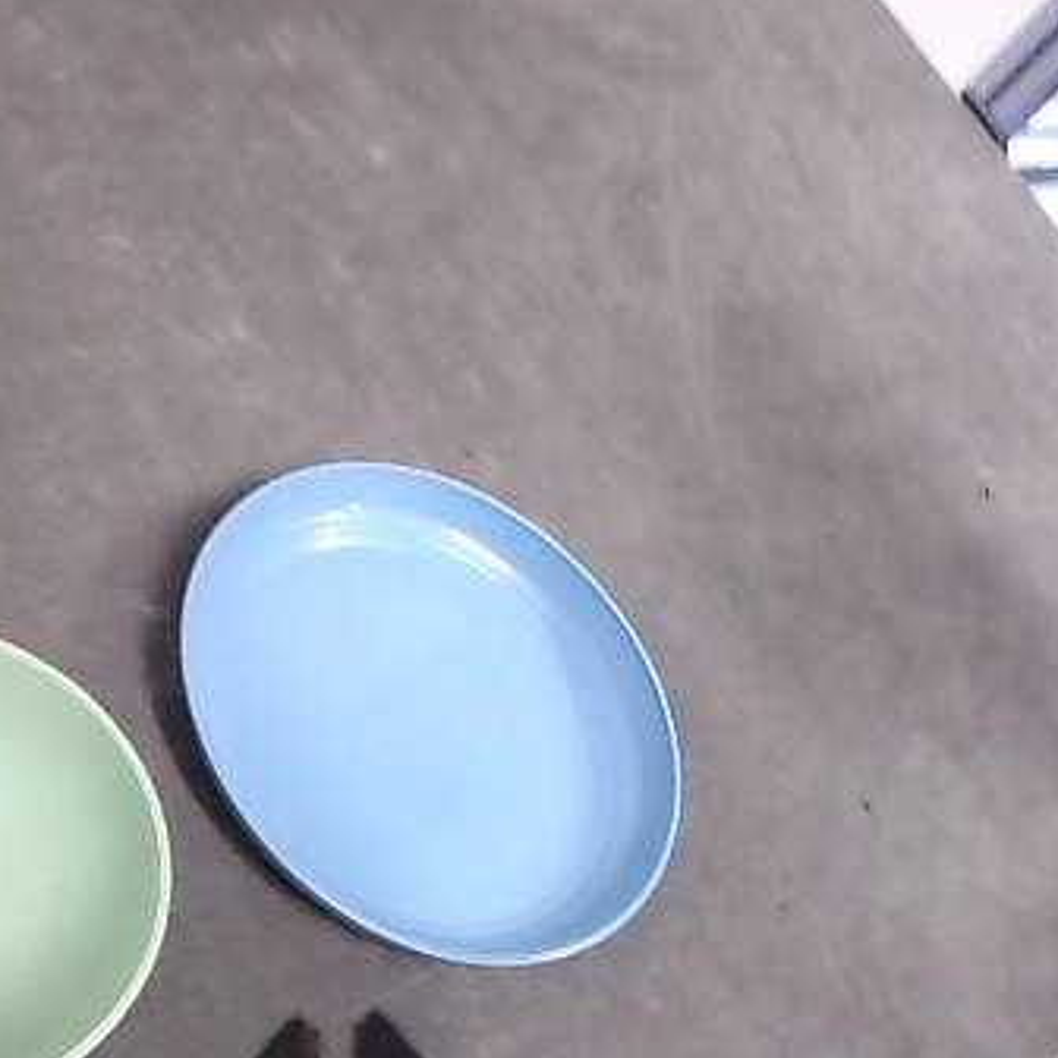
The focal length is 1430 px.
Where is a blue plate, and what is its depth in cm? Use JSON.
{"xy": [429, 713], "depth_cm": 52.4}
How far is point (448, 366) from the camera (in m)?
0.633
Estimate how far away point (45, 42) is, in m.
0.618
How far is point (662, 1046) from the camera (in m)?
0.504
